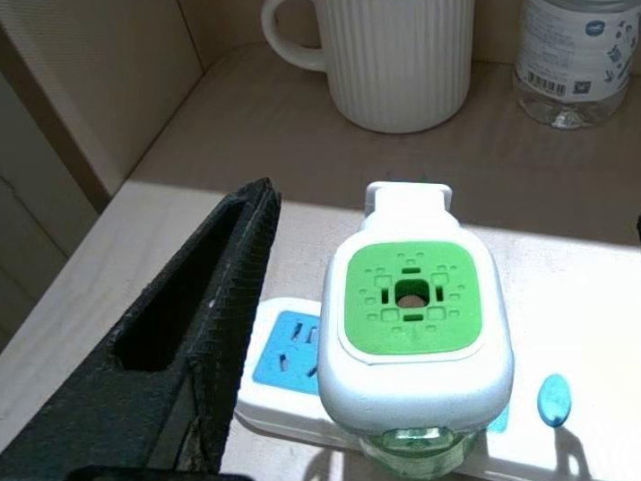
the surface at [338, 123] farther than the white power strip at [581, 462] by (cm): 17.8
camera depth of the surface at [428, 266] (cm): 14.9
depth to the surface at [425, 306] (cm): 14.1
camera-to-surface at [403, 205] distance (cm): 16.6
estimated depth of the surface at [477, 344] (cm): 13.3
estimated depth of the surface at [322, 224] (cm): 30.3
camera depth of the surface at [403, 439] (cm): 13.6
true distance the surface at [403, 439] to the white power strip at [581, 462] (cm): 8.3
